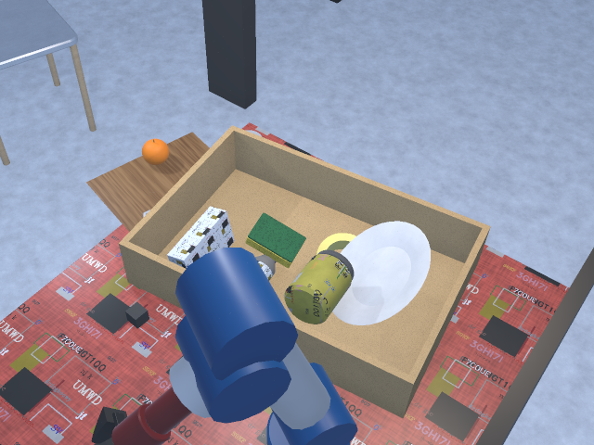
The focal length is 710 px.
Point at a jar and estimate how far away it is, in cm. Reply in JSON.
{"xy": [319, 286], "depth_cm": 122.3}
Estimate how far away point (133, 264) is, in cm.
135.6
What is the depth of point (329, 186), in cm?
152.3
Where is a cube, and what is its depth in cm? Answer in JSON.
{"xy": [137, 315], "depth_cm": 132.8}
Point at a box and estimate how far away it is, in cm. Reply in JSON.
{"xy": [203, 237], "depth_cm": 137.9}
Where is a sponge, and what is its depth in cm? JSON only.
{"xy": [275, 240], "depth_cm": 140.0}
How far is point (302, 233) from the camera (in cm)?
151.6
